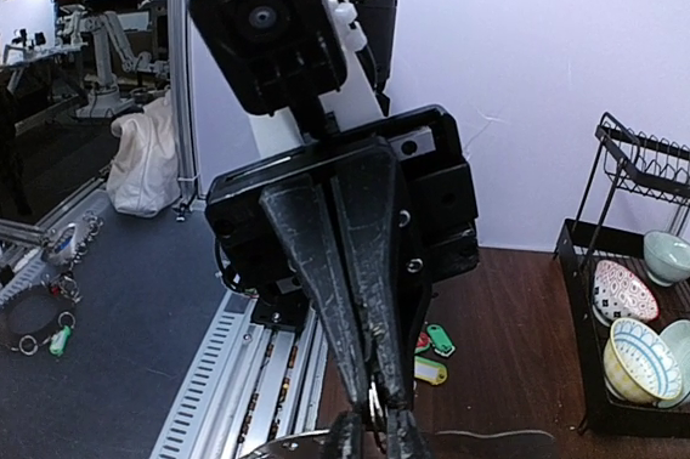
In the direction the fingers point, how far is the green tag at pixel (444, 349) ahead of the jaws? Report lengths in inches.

12.3 inches

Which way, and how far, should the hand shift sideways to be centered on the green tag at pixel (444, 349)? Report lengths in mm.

93 millimeters right

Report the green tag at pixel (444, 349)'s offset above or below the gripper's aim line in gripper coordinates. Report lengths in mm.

268 millimeters down

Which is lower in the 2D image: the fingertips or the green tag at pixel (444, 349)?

the fingertips

